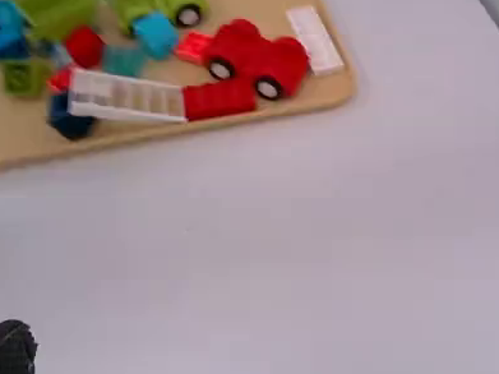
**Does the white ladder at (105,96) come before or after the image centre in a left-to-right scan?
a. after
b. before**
b.

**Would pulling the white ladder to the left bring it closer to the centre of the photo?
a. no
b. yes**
a.

